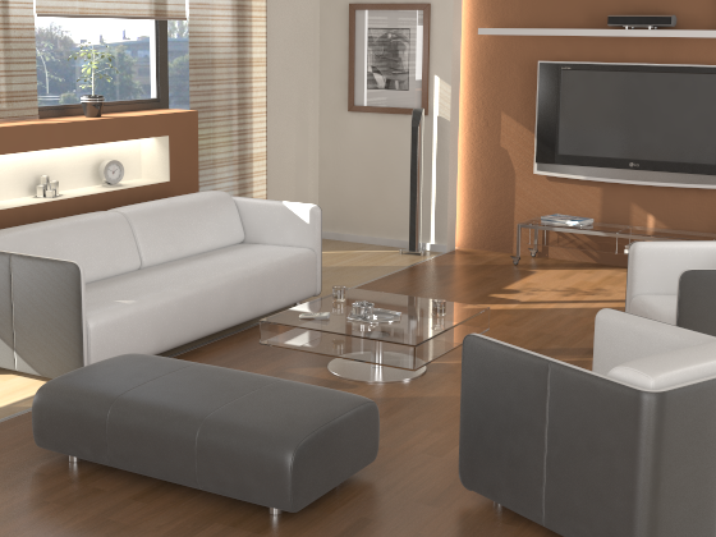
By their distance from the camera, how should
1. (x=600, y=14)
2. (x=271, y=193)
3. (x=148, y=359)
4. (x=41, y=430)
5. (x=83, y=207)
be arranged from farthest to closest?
(x=271, y=193) → (x=600, y=14) → (x=83, y=207) → (x=148, y=359) → (x=41, y=430)

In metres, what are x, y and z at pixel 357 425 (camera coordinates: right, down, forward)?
(0.00, 0.61, 4.43)

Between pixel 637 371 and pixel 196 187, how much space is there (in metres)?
4.95

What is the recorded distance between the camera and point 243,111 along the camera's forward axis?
8632 millimetres

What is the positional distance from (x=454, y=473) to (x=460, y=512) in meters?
0.37

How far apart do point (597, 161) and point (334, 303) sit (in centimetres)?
329

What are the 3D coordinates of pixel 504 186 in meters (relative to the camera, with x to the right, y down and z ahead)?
(1.18, -0.67, 9.17)

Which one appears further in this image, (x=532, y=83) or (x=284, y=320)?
(x=532, y=83)

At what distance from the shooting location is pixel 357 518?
4.21 m

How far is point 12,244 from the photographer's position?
5.90 m

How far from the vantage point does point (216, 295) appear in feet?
21.1

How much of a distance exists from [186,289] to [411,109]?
11.6 ft

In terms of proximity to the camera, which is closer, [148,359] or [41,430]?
[41,430]

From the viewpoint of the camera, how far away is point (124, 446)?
4.42 m

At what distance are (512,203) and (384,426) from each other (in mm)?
4318

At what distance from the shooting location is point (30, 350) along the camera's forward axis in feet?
18.7

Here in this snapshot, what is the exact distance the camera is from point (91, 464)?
15.4ft

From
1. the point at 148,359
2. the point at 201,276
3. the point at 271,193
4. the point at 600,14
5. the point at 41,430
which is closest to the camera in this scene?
the point at 41,430

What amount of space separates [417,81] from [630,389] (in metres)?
5.80

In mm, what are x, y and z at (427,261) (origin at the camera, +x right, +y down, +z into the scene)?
(545, -56, 8874)

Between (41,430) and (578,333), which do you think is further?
(578,333)

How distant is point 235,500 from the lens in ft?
14.3

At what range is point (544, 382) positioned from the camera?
395cm
